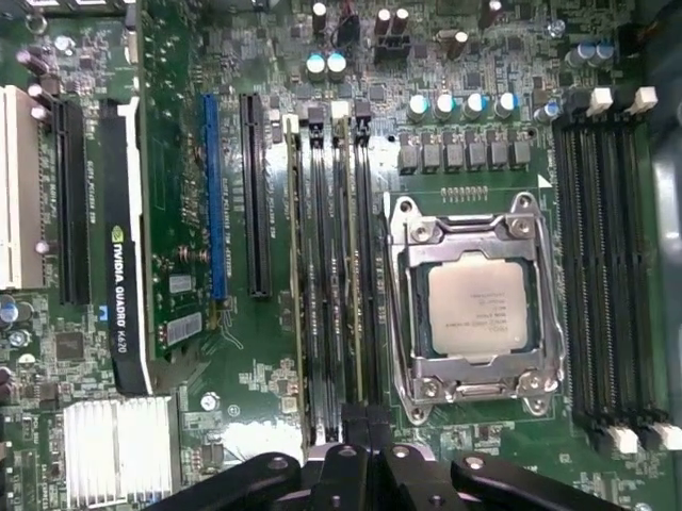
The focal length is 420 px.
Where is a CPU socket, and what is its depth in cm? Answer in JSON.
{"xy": [476, 335], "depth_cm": 18.6}
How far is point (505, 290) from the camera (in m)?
0.19
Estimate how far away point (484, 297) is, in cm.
18.6
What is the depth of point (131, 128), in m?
0.12
